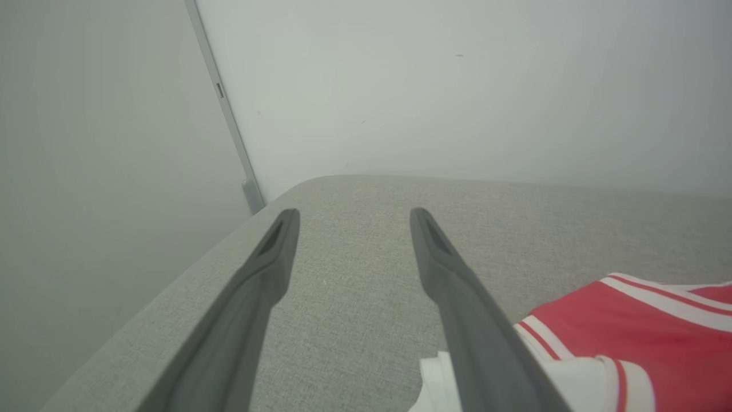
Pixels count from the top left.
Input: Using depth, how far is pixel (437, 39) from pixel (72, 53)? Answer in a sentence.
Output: It comes to 658 millimeters.
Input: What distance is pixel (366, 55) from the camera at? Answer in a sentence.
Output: Pixel (366, 55) sits about 577 millimeters away.
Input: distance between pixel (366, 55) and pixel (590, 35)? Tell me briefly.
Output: approx 388 millimeters
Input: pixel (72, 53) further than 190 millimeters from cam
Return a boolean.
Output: true
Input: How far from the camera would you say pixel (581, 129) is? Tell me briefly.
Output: 492 millimeters or so.
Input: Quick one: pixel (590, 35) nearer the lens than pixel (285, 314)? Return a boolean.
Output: false
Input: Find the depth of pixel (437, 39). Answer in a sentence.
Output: It's 512 millimeters away.
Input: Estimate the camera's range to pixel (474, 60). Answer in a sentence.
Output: That's 506 millimeters.
